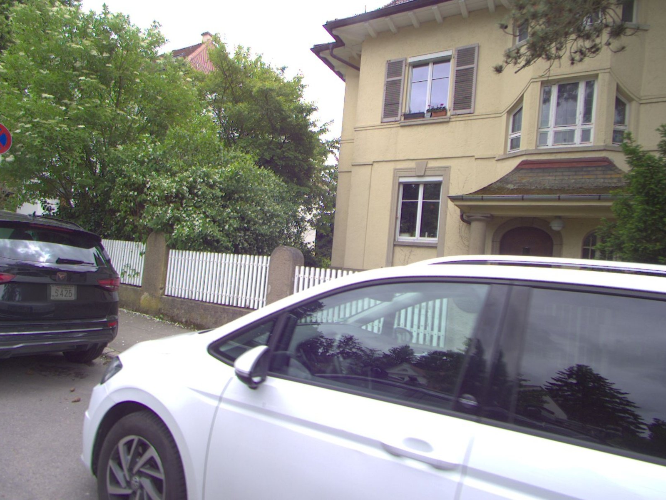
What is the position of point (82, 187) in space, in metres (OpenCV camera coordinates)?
(-5.53, -1.33, 8.87)

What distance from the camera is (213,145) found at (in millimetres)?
8178

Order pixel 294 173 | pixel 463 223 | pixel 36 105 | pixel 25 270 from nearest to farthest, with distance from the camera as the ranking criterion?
pixel 25 270
pixel 36 105
pixel 463 223
pixel 294 173

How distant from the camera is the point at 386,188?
12027mm

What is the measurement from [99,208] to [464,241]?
8842 mm

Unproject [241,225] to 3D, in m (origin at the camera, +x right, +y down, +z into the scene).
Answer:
(-1.83, -0.47, 8.16)

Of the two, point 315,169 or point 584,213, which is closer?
point 584,213

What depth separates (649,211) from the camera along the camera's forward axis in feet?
16.2

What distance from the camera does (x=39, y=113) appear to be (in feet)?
24.5

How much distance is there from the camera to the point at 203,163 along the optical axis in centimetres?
824

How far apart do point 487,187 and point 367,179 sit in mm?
3725

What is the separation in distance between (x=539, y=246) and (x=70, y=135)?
33.7 feet

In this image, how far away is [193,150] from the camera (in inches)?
328

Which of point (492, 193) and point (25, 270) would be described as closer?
point (25, 270)

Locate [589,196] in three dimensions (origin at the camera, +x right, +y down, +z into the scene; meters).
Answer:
(4.94, -0.99, 8.18)

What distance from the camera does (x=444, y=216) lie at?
1117cm

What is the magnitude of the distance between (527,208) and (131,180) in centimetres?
825

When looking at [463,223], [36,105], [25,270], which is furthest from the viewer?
[463,223]

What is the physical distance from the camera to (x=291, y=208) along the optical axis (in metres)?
10.9

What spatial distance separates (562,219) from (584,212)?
406mm

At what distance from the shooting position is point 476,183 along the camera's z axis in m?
10.8

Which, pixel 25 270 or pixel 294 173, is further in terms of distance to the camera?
pixel 294 173

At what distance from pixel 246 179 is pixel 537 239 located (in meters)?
6.90
